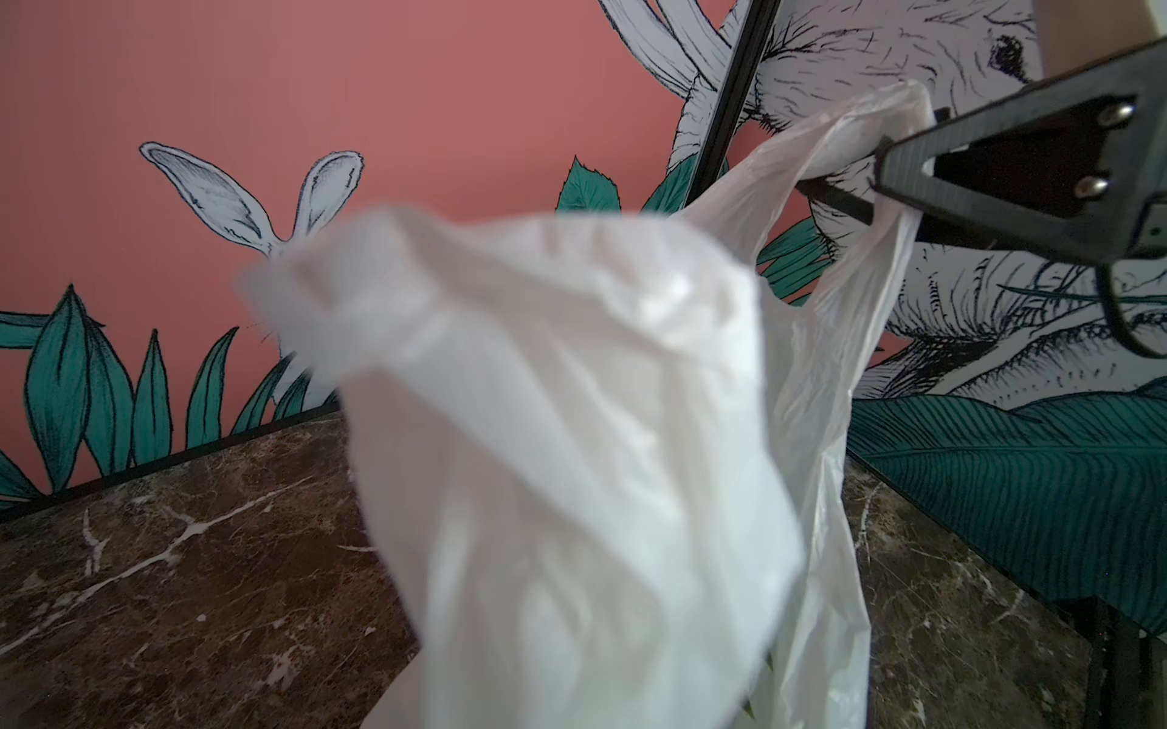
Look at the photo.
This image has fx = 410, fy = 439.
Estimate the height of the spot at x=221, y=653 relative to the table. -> 0.000 m
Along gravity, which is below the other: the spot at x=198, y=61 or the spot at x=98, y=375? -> the spot at x=98, y=375
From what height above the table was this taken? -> 0.429 m
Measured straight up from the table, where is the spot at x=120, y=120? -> 0.301 m
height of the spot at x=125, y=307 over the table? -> 0.156 m
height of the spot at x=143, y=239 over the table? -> 0.213 m
